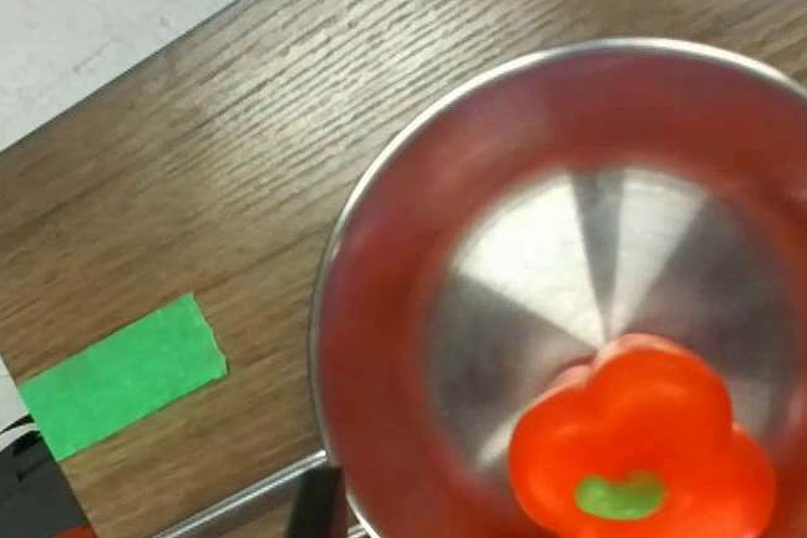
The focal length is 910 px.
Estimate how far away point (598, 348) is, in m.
0.240
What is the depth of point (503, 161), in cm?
22.9
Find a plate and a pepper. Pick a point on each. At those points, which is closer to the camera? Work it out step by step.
Plate: at (509, 263), depth ≈ 24.0 cm
Pepper: at (679, 447), depth ≈ 19.6 cm
Comparison: 19.6 < 24.0
Answer: pepper
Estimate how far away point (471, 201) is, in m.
0.235
